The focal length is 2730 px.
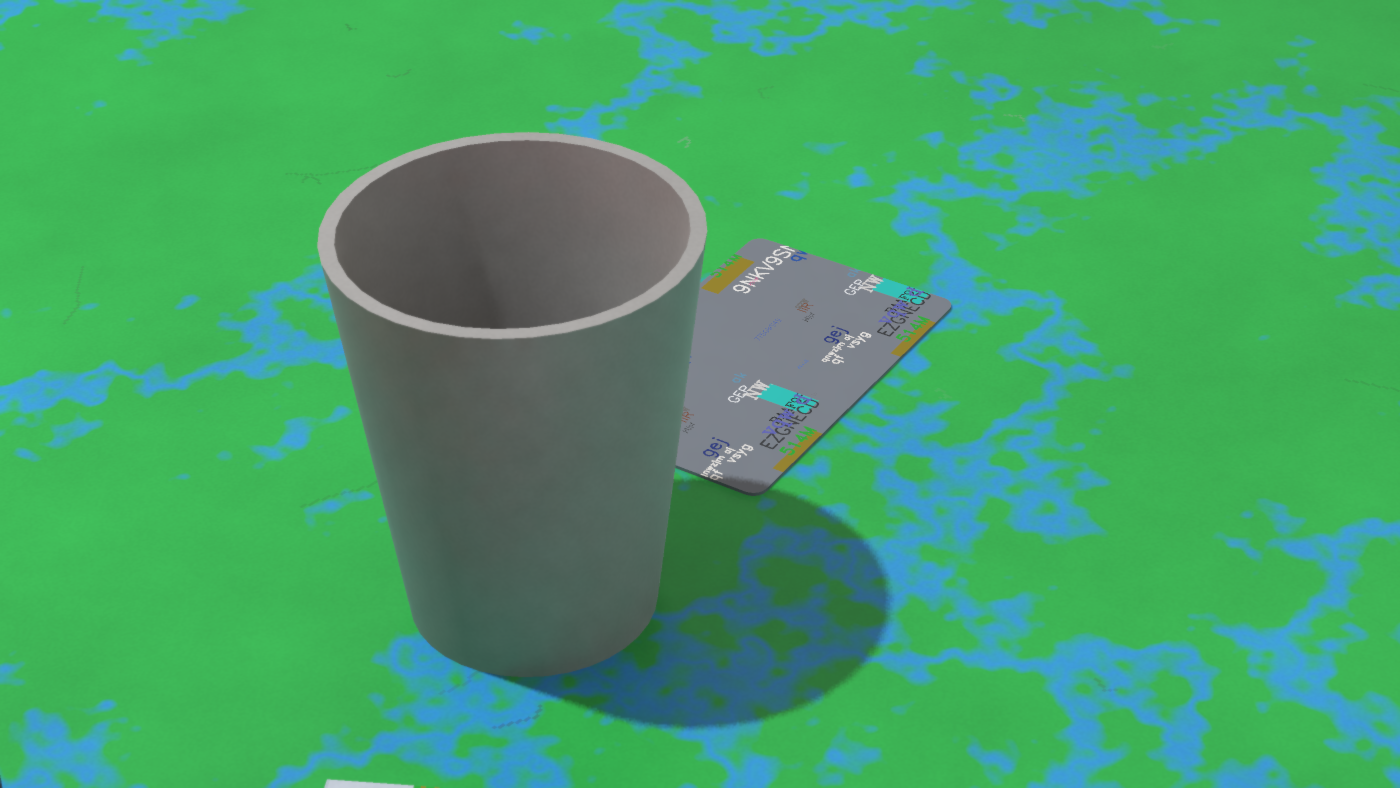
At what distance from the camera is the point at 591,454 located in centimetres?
48.6

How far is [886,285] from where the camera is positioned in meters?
0.630

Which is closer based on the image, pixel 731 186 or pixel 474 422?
pixel 474 422

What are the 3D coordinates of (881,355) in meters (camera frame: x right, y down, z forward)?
(0.040, -0.009, 0.606)

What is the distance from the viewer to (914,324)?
0.616m

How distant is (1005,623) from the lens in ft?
1.747

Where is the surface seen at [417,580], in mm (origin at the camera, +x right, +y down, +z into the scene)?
(-53, 35, 517)

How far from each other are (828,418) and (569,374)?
127mm

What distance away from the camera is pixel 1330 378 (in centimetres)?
59.9

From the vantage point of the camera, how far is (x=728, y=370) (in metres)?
0.602

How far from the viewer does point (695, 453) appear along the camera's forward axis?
57.7 cm

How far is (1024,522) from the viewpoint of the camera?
558mm

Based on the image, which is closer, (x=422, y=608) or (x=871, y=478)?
(x=422, y=608)

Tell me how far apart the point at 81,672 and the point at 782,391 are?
16.4 cm

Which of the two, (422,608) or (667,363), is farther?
(422,608)

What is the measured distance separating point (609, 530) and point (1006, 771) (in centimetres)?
8.5

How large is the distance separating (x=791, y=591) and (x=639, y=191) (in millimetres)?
87
